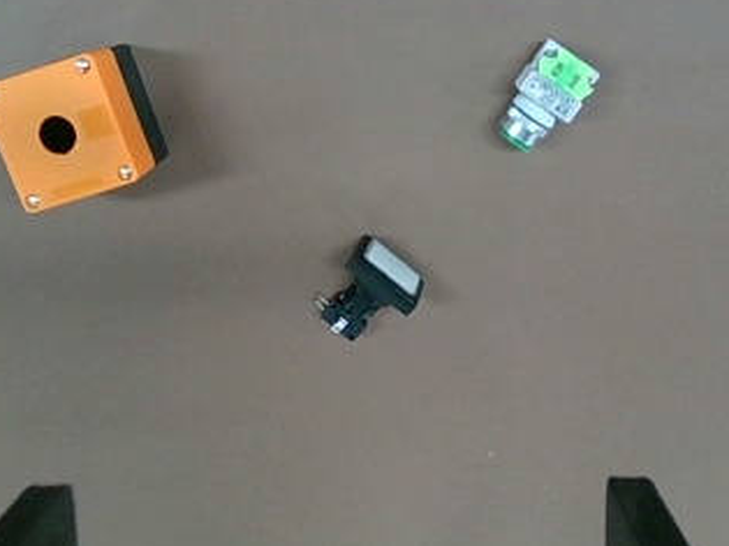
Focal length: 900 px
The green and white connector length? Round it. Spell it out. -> six centimetres
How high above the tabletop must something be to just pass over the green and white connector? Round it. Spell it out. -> three centimetres
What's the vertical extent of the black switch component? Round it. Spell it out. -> three centimetres
